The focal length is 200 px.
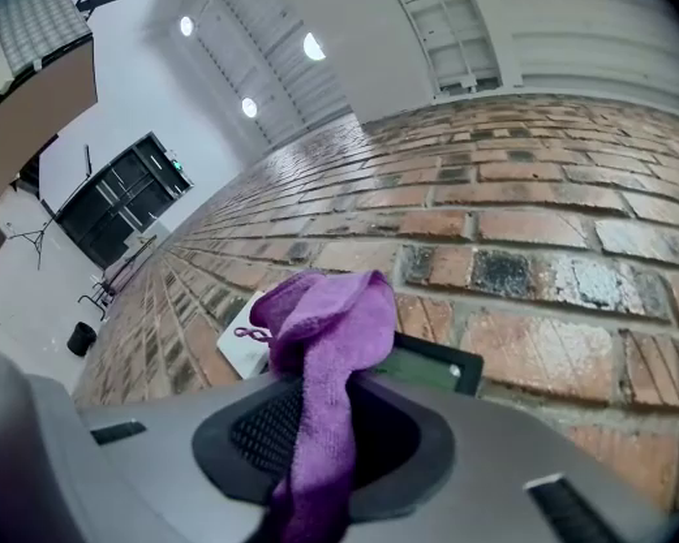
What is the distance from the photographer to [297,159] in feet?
3.32

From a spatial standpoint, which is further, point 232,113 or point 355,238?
point 232,113

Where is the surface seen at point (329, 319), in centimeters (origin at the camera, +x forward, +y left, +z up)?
(9.4, 0.5, -2.3)

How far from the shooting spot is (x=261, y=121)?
460.5 cm

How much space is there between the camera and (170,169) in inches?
146.31

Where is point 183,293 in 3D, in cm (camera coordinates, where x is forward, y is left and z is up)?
(42.5, 40.8, -5.9)

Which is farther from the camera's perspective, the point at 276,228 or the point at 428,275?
the point at 276,228

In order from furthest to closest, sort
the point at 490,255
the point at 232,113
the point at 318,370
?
the point at 232,113 > the point at 490,255 > the point at 318,370

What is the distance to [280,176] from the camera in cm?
85.7

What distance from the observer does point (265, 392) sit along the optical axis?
7.0 cm

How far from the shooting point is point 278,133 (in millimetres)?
4722

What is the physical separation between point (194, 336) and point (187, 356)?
0.116 ft

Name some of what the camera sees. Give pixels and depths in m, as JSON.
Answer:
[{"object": "cloth", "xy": [331, 320], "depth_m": 0.095}, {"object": "panel", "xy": [435, 365], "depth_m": 0.106}]

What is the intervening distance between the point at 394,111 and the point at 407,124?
371 millimetres

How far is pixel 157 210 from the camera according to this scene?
368.9cm

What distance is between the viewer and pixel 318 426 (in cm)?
8.0

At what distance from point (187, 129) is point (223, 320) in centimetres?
653.4

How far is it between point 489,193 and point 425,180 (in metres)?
0.10
